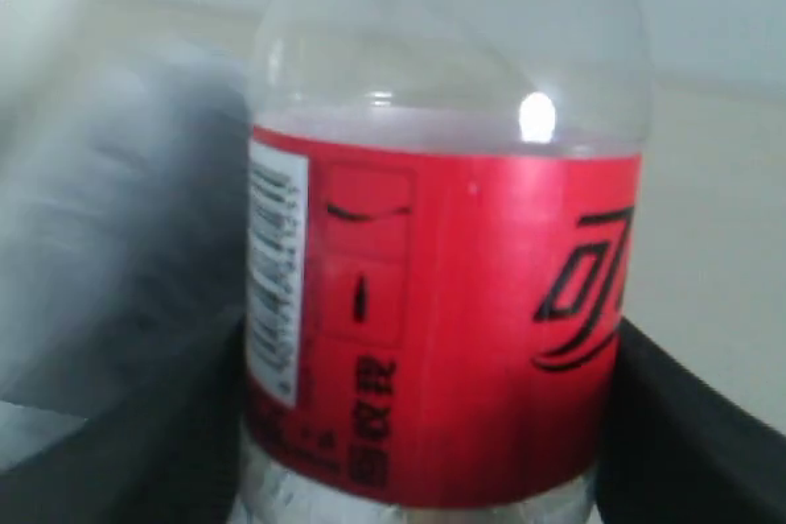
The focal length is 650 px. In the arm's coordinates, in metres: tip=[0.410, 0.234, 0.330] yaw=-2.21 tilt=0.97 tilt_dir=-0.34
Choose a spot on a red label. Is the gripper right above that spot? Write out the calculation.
Red label: pixel (436, 325)
Going straight down, the gripper lands at: (418, 353)
Gap right in the picture: about 0.017 m
Gap up in the picture: about -0.009 m (measured parallel to the ground, though from here the point appears above the landing spot)
Picture right, in the arm's axes = (cos(yaw), sin(yaw)) = (cos(-2.21), sin(-2.21)) = (-0.597, -0.803)
Picture up, in the arm's axes = (-sin(yaw), cos(yaw)) = (0.803, -0.597)
Move = gap right * picture right + gap up * picture up = 0.017 * (-0.597, -0.803) + (-0.009) * (0.803, -0.597) = (-0.017, -0.008) m
New position = tip + move = (0.410, 0.234) + (-0.017, -0.008) = (0.393, 0.226) m
Length of the move = sqrt((-0.017)^2 + (-0.008)^2) = 0.019 m
Lined up (within 0.02 m)? 0.019 < 0.02, so yes
